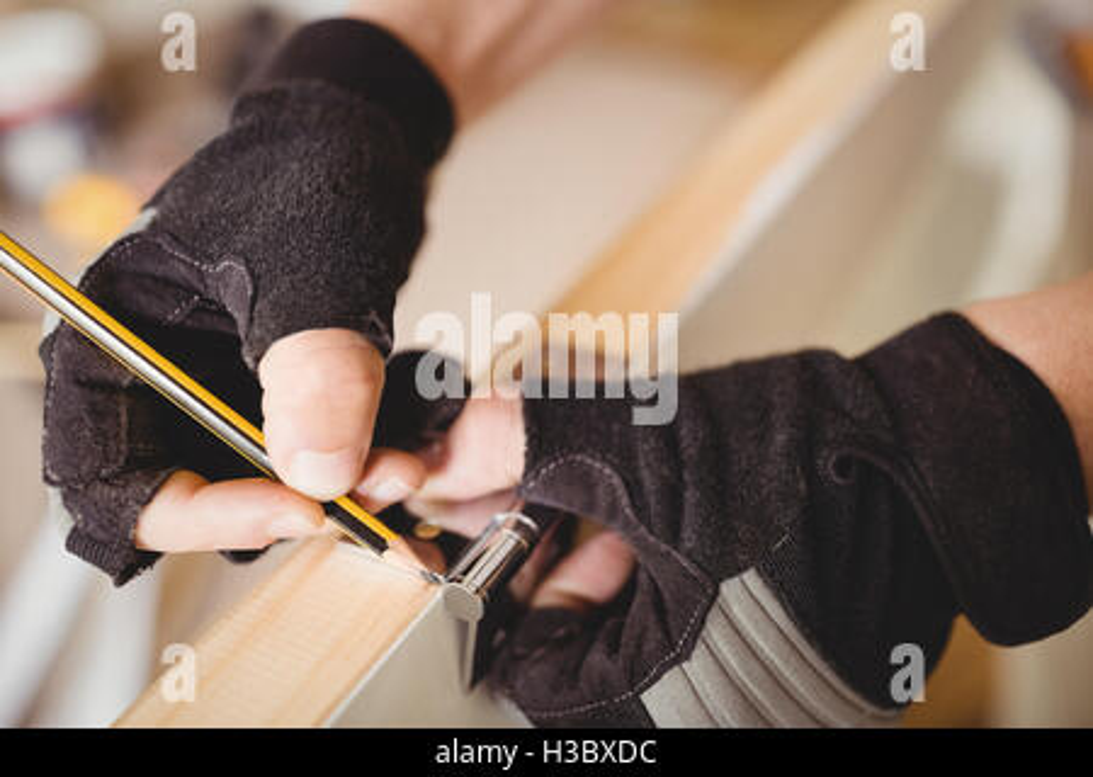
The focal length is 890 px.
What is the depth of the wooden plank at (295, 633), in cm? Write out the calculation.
Opposite edges: (115, 725), (437, 587)
True size ≈ 11.8 cm
Size in the image = √((437 − 115)² + (725 − 587)²) = 350 px
Depth = focal length × true size ÷ size in the image = 890 × 11.8 ÷ 350 = 30.0 cm
